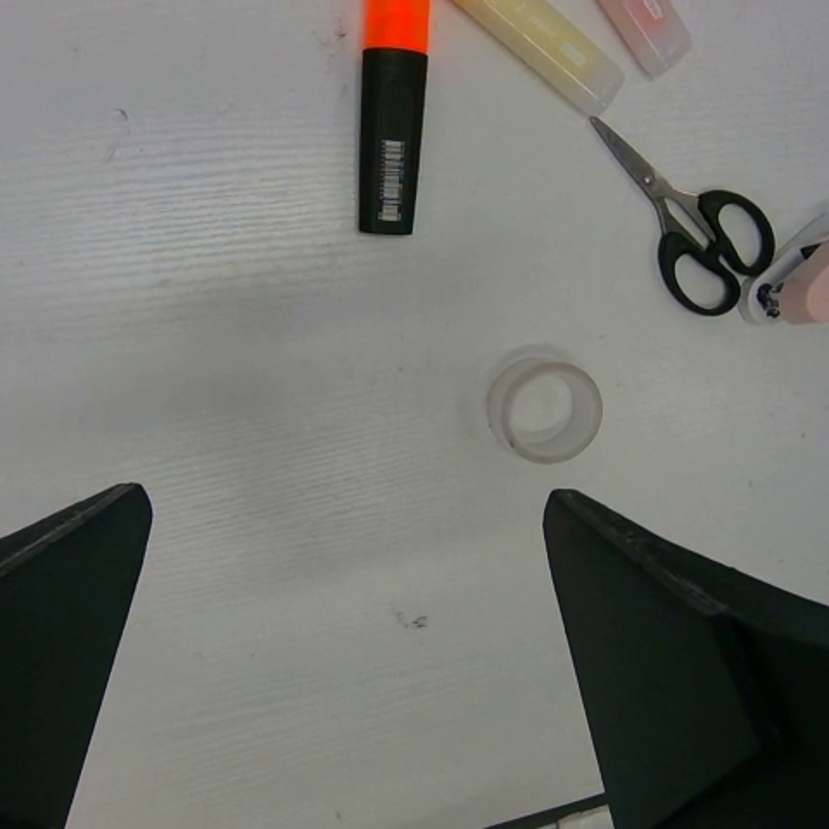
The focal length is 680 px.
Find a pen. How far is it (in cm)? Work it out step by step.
Pixel: (396, 42)
Edges: (362, 115), (422, 118)
Apparent size = √((422 - 362)² + (118 - 115)²) = 60 px
Physical size ≈ 2.5 cm
Distance from the camera = focal length × physical size / apparent size = 680 × 2.5 / 60 = 28.3 cm
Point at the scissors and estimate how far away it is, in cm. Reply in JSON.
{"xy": [717, 254], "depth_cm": 32.9}
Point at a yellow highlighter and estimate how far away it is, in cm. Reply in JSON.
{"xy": [529, 26], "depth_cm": 28.4}
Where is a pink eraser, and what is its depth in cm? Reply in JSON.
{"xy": [824, 284], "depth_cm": 30.6}
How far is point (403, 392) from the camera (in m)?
0.317
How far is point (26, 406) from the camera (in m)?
0.286
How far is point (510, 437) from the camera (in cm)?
31.5
